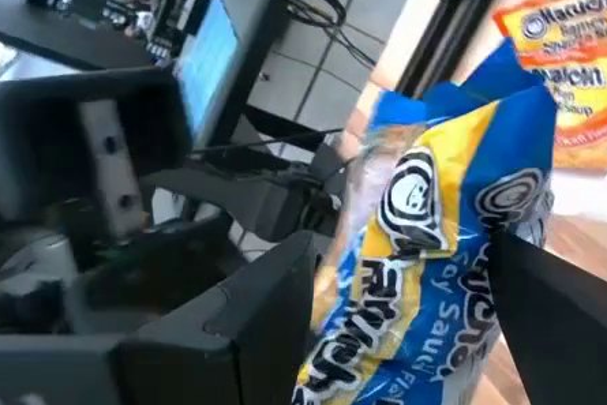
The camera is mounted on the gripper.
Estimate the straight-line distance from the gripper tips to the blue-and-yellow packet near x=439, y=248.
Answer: About 1.4 centimeters.
